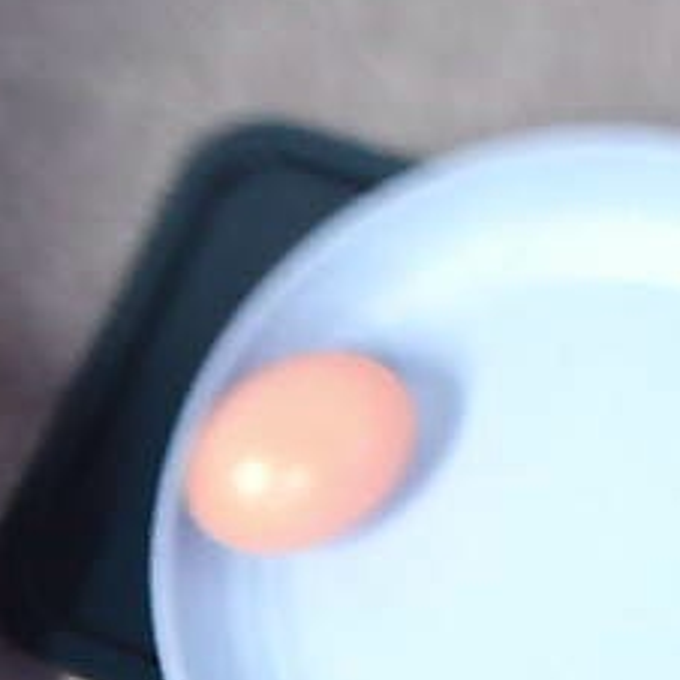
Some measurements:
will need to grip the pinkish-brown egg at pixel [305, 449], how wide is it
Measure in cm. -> 5.3 cm.
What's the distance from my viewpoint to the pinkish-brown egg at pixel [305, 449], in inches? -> 12.4 in.
